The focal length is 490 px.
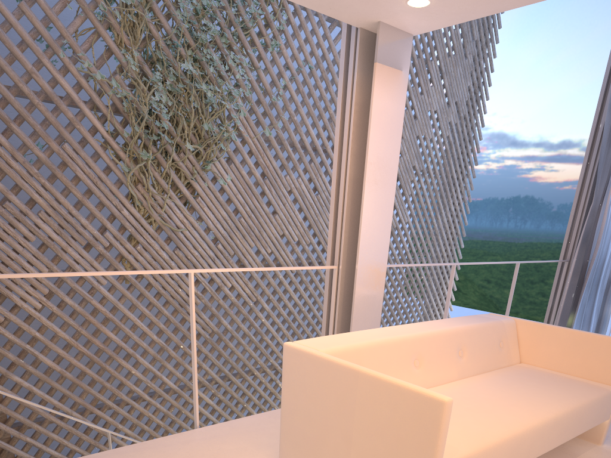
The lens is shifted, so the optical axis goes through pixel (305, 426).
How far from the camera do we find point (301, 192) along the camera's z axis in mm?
3411

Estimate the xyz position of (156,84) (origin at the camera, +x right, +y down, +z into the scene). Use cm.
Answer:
(-76, -174, 250)

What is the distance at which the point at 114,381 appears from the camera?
4344 millimetres

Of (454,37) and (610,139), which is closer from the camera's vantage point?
(610,139)

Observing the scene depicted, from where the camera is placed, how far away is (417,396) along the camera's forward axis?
3.12 ft

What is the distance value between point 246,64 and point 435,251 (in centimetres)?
282

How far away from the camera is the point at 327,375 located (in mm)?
1138

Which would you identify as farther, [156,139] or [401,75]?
[156,139]

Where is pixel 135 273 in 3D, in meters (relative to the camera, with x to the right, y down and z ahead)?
(-0.45, -0.40, 1.29)

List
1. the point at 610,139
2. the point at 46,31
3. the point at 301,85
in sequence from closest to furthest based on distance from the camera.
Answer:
the point at 46,31
the point at 610,139
the point at 301,85

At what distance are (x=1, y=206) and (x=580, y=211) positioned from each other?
2.98m

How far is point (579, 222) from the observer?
9.12 ft

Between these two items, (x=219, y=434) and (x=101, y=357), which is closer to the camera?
(x=219, y=434)

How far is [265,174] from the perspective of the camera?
317 cm

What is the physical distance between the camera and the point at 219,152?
113 inches

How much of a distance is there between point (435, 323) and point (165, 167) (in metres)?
1.95

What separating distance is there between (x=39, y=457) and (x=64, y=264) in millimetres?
1808

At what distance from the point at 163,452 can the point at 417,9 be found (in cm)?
138

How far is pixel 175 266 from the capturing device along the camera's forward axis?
2891 mm

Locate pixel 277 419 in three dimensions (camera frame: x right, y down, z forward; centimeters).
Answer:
(-10, -2, 168)

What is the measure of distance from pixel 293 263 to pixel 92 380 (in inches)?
64.7

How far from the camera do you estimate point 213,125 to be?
2.79 metres

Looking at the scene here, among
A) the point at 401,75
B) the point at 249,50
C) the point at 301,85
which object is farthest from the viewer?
the point at 301,85
